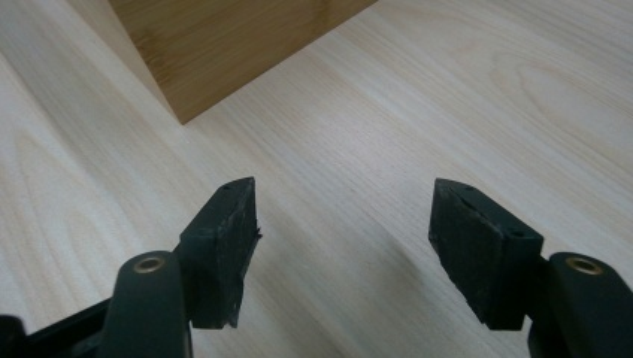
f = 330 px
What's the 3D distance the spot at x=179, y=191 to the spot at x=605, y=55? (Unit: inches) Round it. around 8in
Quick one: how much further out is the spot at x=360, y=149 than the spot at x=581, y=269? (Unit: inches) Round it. around 3in
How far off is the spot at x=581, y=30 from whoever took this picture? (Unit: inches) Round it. around 7in
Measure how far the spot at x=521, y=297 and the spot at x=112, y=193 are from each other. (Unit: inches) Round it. around 5in
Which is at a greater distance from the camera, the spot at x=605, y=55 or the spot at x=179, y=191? the spot at x=605, y=55
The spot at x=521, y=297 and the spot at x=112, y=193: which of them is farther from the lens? the spot at x=112, y=193
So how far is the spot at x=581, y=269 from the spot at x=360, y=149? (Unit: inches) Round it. around 3in
